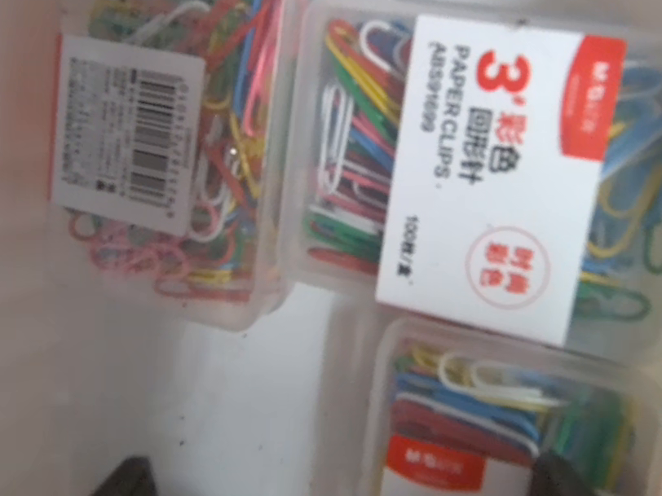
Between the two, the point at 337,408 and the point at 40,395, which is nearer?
the point at 337,408

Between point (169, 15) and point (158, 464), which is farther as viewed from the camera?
point (158, 464)

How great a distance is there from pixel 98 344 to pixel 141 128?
0.07 m

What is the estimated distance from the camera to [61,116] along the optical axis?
0.11 meters

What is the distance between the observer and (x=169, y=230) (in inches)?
4.32

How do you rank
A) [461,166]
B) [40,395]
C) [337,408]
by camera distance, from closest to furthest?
[461,166] < [337,408] < [40,395]

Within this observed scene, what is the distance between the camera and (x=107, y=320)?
0.15 metres

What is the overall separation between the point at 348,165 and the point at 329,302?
3.5 centimetres

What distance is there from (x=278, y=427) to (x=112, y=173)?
0.07 m

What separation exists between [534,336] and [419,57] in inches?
1.90

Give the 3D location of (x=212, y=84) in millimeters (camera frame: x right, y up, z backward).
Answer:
(-23, 30, -102)

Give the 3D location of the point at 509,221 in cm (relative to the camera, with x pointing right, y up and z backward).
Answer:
(3.0, 0.5, -9.2)

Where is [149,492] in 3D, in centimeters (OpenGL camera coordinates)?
(-3.1, -3.8, -10.0)

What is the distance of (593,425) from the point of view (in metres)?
0.10

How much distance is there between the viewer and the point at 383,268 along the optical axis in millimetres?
99

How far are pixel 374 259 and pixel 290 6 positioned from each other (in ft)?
0.16

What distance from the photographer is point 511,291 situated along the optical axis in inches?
3.71

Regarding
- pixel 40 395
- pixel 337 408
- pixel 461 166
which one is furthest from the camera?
pixel 40 395

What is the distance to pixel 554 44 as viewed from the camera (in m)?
0.08

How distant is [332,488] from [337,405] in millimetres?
20

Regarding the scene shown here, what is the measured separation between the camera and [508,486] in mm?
102

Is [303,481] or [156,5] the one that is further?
[303,481]

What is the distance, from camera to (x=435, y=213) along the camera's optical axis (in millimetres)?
95
